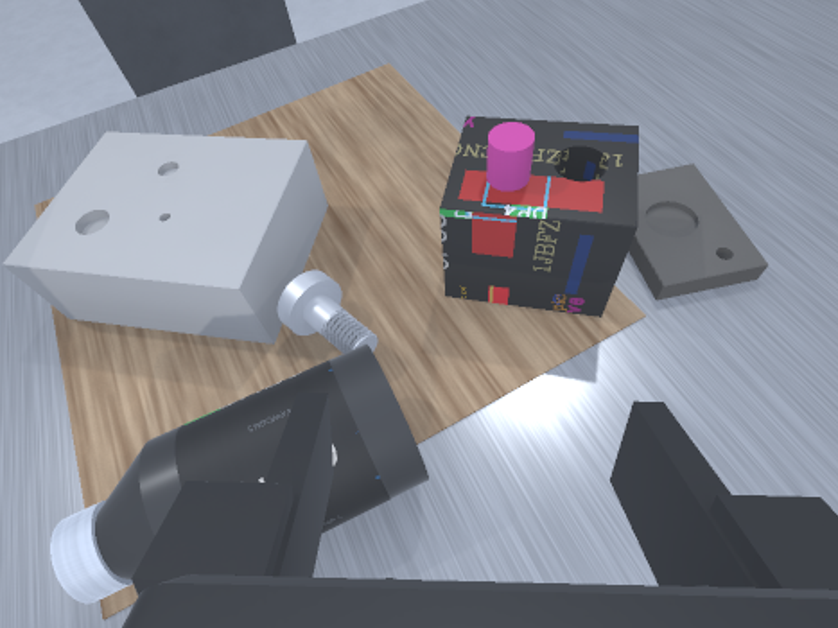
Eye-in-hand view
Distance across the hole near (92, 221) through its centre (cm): 1.6 centimetres
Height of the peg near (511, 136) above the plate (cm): 1.9 centimetres
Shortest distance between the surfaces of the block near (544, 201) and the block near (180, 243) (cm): 7.8 centimetres
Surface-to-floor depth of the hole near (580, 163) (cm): 1.6 centimetres
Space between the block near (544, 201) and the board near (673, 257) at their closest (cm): 0.4 centimetres
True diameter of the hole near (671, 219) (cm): 2.5 centimetres
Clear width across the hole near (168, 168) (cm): 1.1 centimetres
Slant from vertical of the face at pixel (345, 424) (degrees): 72°
